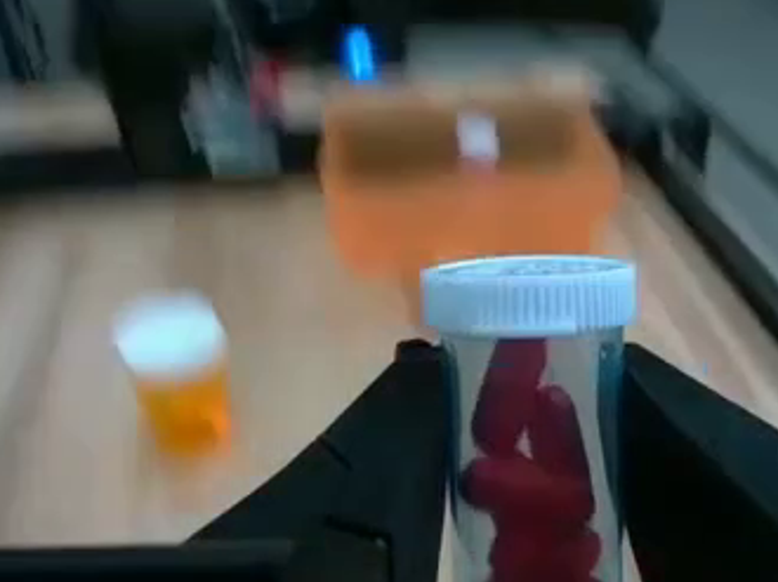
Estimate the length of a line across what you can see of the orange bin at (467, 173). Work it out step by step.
True size: about 17.9 cm
Edge pixels: (325, 201), (620, 184)
Apparent size = sqrt((620 - 325)^2 + (201 - 184)^2) = 295 px
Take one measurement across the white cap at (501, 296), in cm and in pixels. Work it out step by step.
True size: about 2.6 cm
Edge pixels: (423, 296), (635, 296)
Apparent size = 635 - 423 = 212 px
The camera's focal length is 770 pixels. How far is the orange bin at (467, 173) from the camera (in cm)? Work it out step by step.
Distance = focal length * true size / apparent size = 770 * 17.9 / 295 = 46.7 cm
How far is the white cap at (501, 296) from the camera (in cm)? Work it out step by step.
Distance = focal length * true size / apparent size = 770 * 2.6 / 212 = 9.4 cm
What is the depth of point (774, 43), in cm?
323.6
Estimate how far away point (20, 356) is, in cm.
42.1
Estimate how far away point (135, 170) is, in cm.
55.9
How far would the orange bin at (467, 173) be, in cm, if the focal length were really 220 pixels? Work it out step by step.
Distance = focal length * true size / apparent size = 220 * 17.9 / 295 = 13.3 cm
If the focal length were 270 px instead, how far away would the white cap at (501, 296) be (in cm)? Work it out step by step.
Distance = focal length * true size / apparent size = 270 * 2.6 / 212 = 3.3 cm
